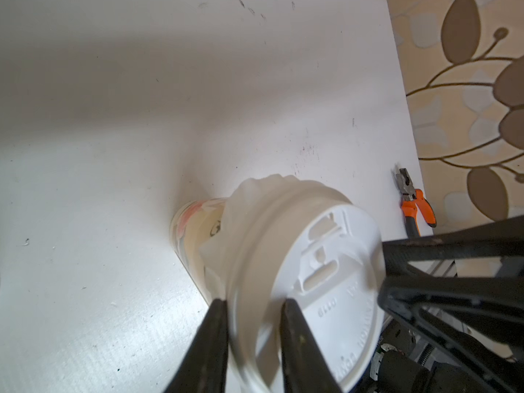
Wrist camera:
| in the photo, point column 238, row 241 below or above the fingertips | above |
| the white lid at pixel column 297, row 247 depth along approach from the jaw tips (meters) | 0.008 |
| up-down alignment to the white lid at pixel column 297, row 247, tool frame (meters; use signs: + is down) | -0.023 |
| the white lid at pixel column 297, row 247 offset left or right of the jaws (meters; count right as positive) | 0.016 |
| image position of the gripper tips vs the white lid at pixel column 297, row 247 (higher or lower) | lower |
